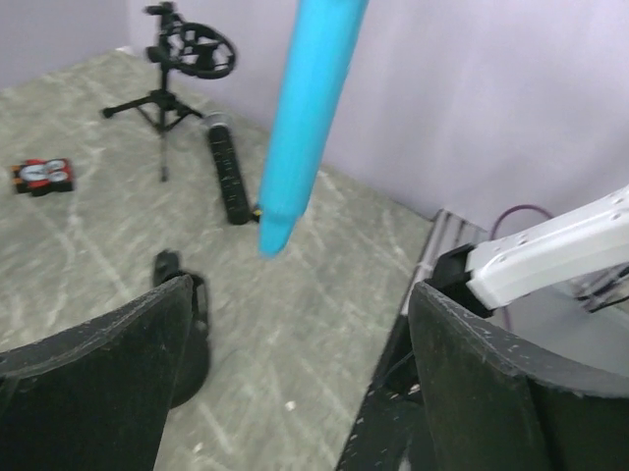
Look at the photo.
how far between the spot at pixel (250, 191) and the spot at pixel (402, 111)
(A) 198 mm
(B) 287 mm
B
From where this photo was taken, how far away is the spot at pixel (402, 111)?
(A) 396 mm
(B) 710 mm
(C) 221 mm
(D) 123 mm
B
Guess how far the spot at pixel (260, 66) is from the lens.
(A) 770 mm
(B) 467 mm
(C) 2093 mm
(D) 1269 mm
A
